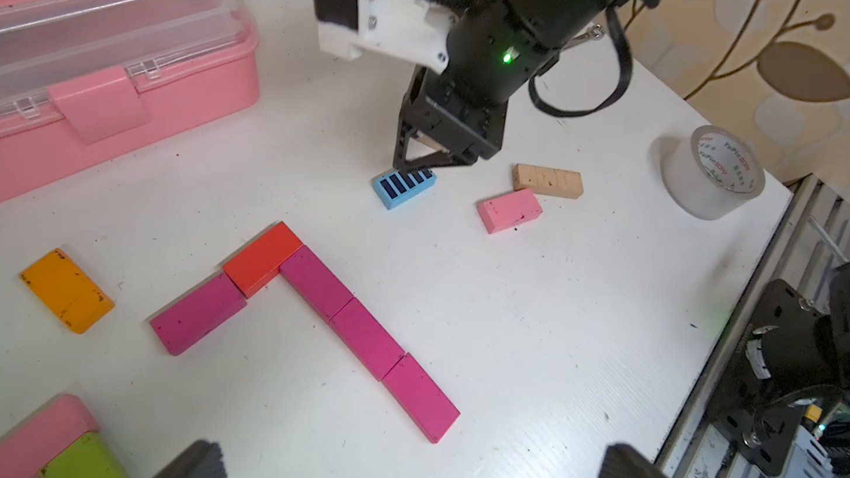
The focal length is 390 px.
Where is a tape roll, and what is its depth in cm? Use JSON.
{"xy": [714, 175], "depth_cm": 45.5}
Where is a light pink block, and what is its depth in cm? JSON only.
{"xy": [1, 477], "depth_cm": 23.1}
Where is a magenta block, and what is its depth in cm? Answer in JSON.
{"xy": [215, 301], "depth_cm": 29.6}
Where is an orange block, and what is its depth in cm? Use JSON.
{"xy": [254, 267], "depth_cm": 31.2}
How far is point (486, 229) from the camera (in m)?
0.39
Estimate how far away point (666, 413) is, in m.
0.35
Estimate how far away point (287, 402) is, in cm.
28.9
